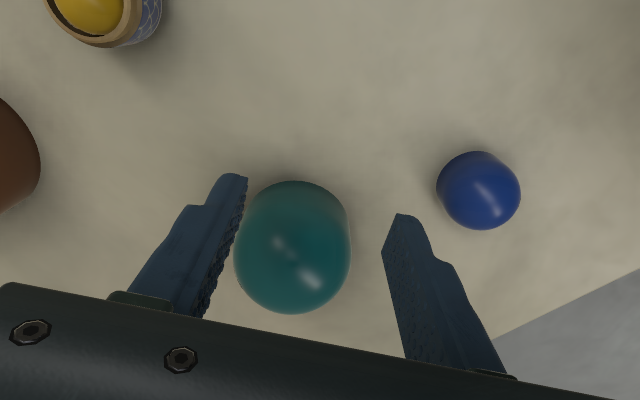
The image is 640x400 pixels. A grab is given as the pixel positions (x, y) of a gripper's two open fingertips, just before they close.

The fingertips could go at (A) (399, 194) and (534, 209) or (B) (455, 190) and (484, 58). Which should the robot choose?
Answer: A

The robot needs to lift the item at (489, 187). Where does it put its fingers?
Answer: [[429, 217], [519, 151]]

